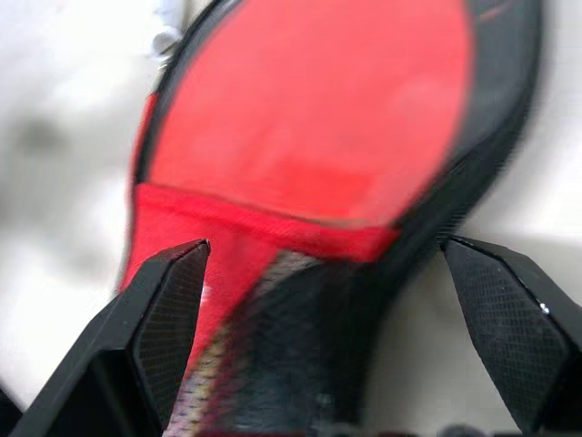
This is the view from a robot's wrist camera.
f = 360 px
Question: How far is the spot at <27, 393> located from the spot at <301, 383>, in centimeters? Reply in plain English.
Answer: The 3D distance between the spot at <27, 393> and the spot at <301, 383> comes to 17 centimeters.

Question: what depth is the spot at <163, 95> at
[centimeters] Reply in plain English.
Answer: From the lens, the spot at <163, 95> is about 20 centimeters away.

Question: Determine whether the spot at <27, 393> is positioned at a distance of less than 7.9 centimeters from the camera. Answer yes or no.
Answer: no

